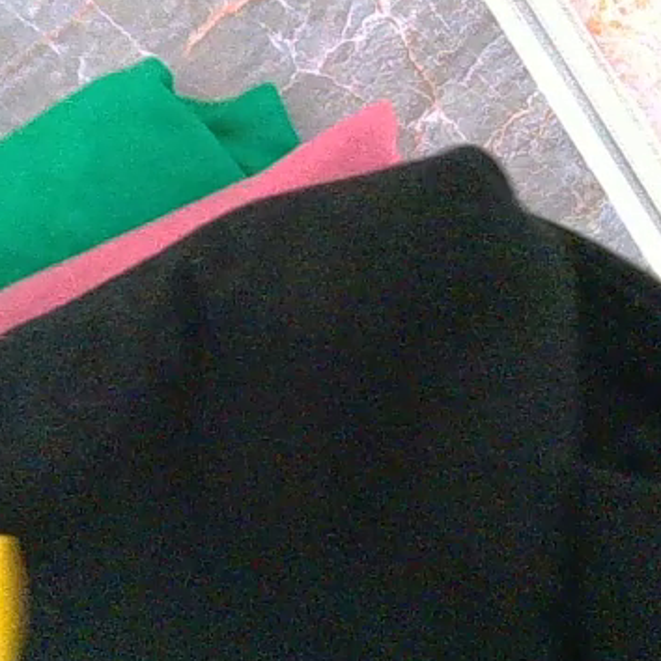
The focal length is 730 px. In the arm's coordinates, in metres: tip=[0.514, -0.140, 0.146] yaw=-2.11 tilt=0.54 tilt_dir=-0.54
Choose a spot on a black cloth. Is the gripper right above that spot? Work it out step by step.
Black cloth: at (385, 471)
Going straight down, the gripper lands at: (298, 572)
Gap right in the picture ≈ 0.011 m
Gap up in the picture ≈ 0.013 m
Picture right, in the arm's axes = (cos(yaw), sin(yaw)) = (cos(-2.11), sin(-2.11)) = (-0.513, -0.858)
Picture up, in the arm's axes = (-sin(yaw), cos(yaw)) = (0.858, -0.513)
Move = gap right · picture right + gap up · picture up = 0.011 · (-0.513, -0.858) + 0.013 · (0.858, -0.513) = (0.006, -0.016) m
Goal = tip + move = (0.514, -0.140) + (0.006, -0.016) = (0.520, -0.156) m
Distance to move = √(0.006² + (-0.016)²) = 0.017 m
Lined up (within 0.02 m)? 0.017 < 0.02, so yes
